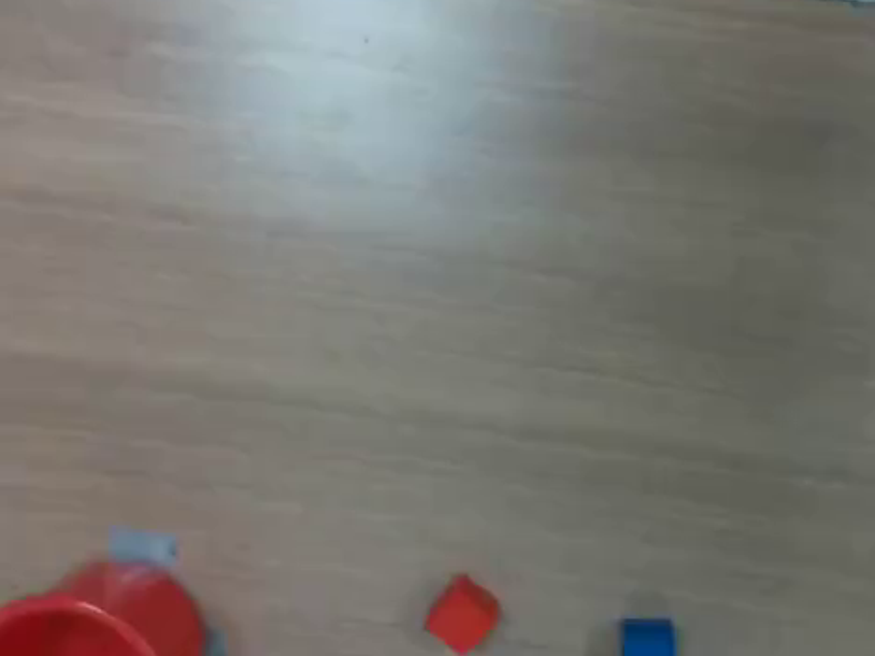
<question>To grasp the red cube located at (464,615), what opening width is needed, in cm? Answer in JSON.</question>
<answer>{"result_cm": 2.9}</answer>
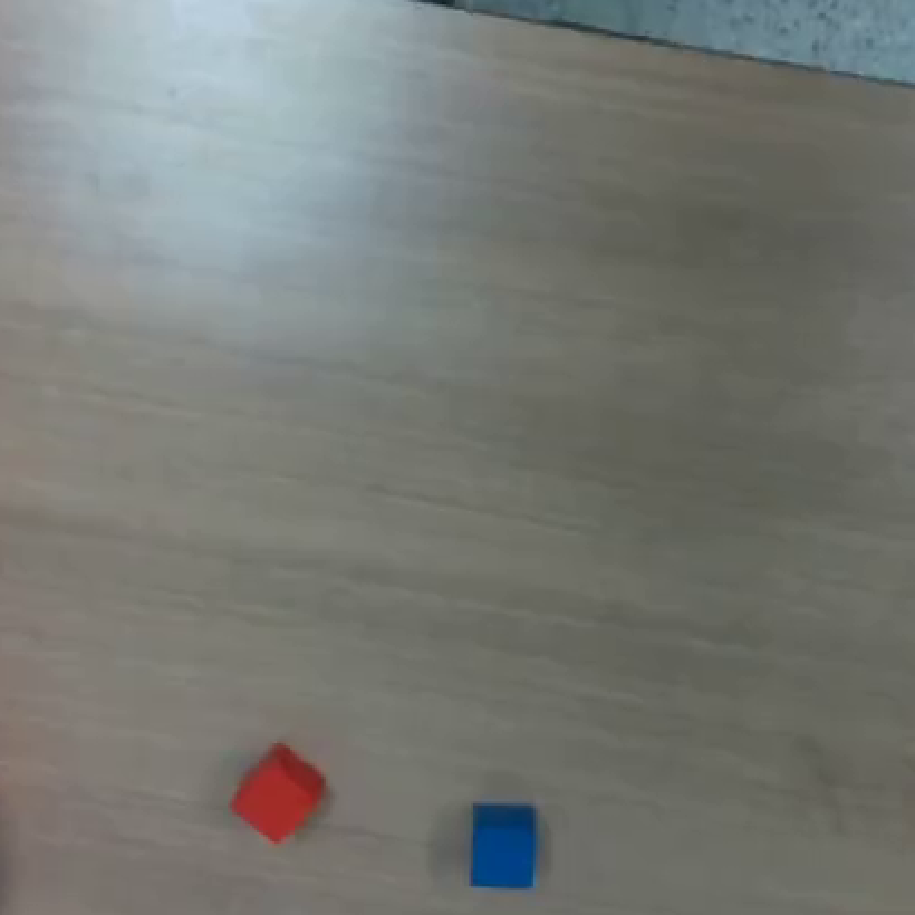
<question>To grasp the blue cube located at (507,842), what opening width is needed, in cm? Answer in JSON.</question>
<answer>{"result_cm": 2.6}</answer>
